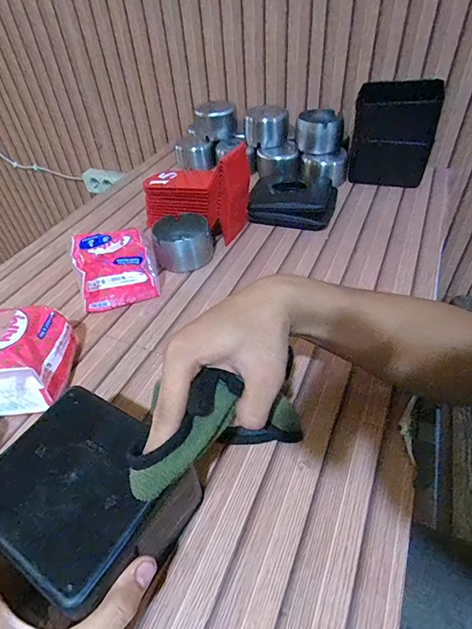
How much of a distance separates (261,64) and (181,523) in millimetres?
785

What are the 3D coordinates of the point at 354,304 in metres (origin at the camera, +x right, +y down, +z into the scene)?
(0.096, -0.008, 0.303)

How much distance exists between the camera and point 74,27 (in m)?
0.83

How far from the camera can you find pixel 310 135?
65.6 centimetres

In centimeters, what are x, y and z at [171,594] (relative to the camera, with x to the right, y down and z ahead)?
(-4.5, 19.7, 26.5)

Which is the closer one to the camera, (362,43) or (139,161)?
(362,43)

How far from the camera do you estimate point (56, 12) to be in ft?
2.73

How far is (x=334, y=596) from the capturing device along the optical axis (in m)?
0.26

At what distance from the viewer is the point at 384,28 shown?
621mm

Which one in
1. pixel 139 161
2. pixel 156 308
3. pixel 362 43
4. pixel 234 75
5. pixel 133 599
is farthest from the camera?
pixel 139 161

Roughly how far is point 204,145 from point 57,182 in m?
0.67

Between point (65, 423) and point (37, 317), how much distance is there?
15.3 centimetres

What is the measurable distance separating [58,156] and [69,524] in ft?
3.75

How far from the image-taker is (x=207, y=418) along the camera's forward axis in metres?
0.25

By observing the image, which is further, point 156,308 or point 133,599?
point 156,308

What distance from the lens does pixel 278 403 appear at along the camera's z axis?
30.0 centimetres

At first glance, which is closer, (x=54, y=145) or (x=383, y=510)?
(x=383, y=510)

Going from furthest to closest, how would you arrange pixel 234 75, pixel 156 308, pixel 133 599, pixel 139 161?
pixel 139 161 > pixel 234 75 > pixel 156 308 > pixel 133 599

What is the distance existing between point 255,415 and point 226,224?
0.36m

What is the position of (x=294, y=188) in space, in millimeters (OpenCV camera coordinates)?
(93, -200, 596)

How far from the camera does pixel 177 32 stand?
75.8 centimetres

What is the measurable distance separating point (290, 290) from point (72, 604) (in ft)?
0.77

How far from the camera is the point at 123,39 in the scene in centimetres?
81.4
